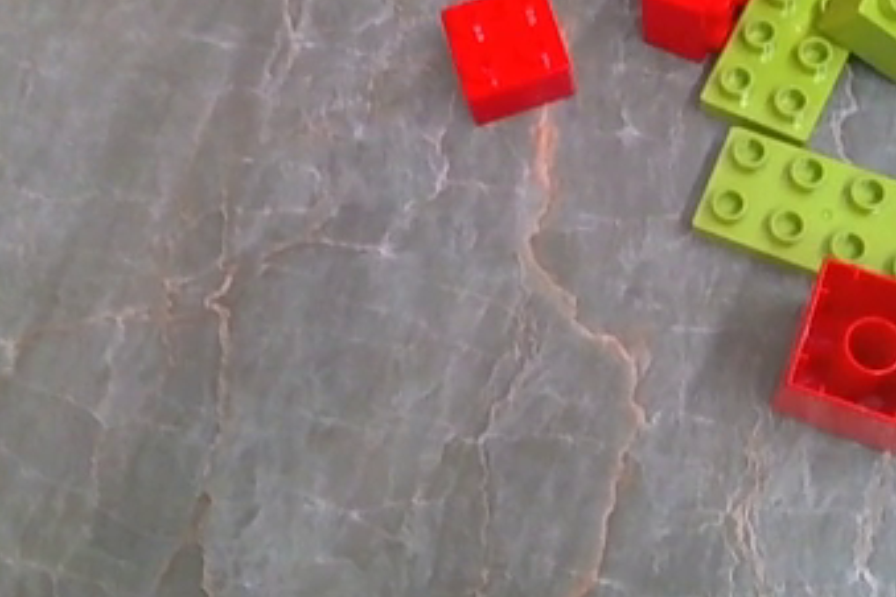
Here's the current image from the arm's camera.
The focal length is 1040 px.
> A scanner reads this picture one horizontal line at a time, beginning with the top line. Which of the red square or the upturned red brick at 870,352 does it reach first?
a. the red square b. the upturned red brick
a
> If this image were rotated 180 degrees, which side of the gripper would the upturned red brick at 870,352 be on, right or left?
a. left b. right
a
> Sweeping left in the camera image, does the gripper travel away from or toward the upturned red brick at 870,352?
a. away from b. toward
a
